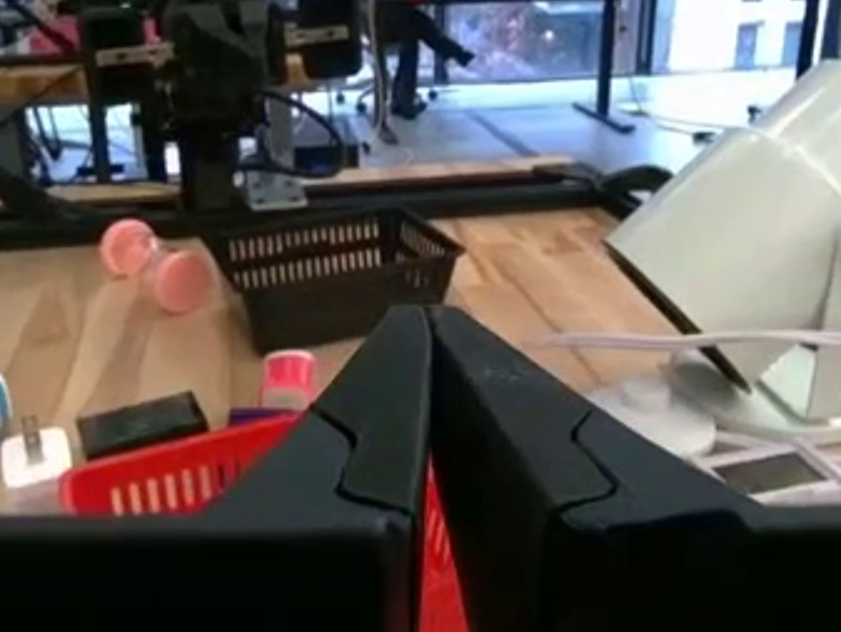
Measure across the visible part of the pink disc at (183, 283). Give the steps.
True span ≈ 4.3 cm
Edges: (173, 252), (192, 309)
Span in the image = sqrt((192 - 173)^2 + (309 - 252)^2) = 60 px
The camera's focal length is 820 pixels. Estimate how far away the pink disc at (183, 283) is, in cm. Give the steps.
Distance = focal length * true span / span in the image = 820 * 4.3 / 60 = 58.8 cm
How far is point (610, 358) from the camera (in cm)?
50.1
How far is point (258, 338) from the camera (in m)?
0.511
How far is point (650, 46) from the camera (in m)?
4.586
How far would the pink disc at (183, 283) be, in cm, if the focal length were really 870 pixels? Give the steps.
Distance = focal length * true span / span in the image = 870 * 4.3 / 60 = 62.4 cm
